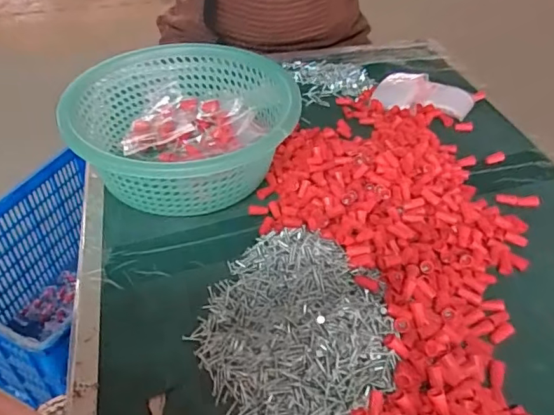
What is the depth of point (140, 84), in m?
0.565
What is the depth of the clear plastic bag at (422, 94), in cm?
74.0
